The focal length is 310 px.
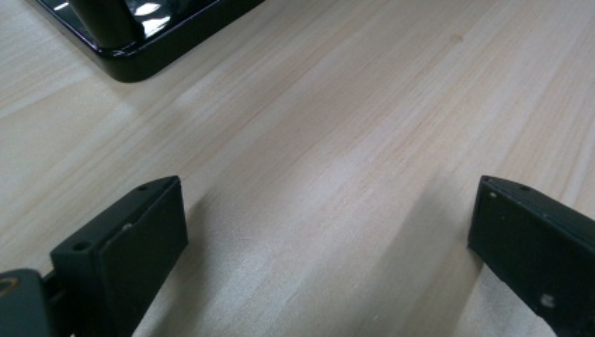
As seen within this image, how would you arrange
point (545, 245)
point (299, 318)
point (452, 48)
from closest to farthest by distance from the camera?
point (545, 245) < point (299, 318) < point (452, 48)

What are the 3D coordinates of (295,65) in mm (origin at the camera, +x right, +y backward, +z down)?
(-1, -133, -45)

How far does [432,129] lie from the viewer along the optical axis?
0.118 m

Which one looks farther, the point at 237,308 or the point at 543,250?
the point at 237,308

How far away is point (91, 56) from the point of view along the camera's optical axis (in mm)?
127

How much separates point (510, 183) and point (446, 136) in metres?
0.041

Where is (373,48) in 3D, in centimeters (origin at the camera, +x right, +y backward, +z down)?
(3.5, -13.8, -5.5)

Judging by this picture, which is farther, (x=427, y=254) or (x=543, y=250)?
(x=427, y=254)

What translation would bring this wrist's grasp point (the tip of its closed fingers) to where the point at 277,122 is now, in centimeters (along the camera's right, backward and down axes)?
(-1.8, -0.6, -2.5)

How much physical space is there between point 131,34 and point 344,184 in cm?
10.0

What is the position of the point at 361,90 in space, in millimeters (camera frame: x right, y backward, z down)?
(26, -127, -33)

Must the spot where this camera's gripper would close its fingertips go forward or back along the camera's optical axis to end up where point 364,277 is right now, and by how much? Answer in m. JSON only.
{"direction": "back", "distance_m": 0.020}

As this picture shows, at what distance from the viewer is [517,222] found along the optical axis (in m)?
0.070

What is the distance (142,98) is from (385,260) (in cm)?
11.1

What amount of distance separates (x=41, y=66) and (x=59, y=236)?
0.268ft

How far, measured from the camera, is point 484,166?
0.111 m

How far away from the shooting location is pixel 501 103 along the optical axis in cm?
12.4

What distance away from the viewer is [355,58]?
0.135m

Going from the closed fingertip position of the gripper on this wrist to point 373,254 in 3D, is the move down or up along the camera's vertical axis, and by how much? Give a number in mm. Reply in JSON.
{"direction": "down", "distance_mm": 20}

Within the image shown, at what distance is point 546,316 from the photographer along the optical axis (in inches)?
2.59

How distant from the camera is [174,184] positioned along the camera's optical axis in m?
0.080

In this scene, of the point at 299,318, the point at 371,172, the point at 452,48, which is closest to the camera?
the point at 299,318

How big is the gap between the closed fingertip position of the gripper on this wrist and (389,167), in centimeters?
2.5

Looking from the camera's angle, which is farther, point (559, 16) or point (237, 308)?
point (559, 16)

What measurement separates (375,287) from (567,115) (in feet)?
0.348

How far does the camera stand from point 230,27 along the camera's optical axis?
14.4 cm
